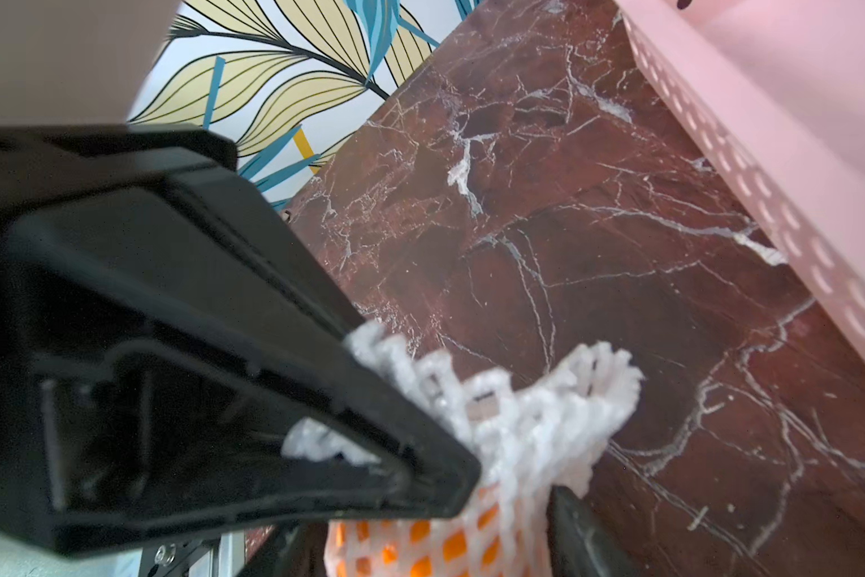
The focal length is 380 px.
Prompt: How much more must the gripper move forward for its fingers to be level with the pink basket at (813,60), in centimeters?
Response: That'd be 14.2cm.

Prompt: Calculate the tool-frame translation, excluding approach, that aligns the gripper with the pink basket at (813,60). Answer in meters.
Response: Shift 0.177m to the right and 0.097m up.

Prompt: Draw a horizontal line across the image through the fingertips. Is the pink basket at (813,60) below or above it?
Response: In the image, the pink basket at (813,60) is above the fingertips.

